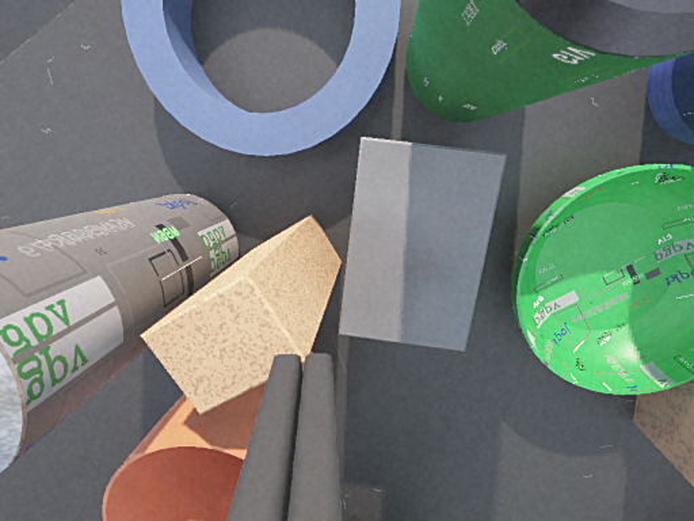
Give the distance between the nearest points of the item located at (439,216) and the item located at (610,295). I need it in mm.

25 millimetres.

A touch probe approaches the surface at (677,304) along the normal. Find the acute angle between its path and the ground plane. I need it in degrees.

52 deg.

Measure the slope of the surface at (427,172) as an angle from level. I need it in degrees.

0 deg.

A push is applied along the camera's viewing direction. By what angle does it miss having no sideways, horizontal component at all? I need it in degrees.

16 deg.

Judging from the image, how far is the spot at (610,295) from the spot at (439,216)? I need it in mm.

122 millimetres.

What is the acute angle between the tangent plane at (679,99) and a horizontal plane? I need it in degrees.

89 deg.

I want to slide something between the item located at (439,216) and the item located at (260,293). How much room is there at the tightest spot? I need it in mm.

6 millimetres.

